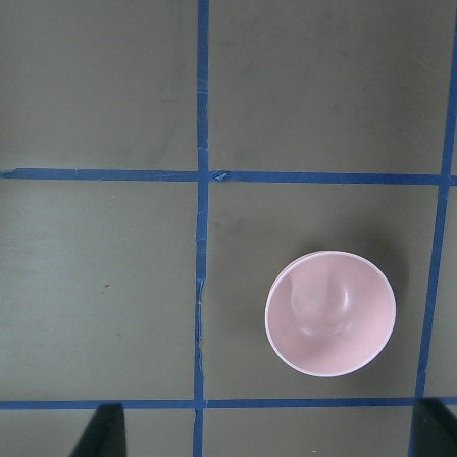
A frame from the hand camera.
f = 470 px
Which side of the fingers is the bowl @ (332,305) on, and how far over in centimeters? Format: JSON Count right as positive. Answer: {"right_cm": 8.8}
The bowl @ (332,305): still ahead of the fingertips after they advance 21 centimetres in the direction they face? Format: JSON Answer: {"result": true}
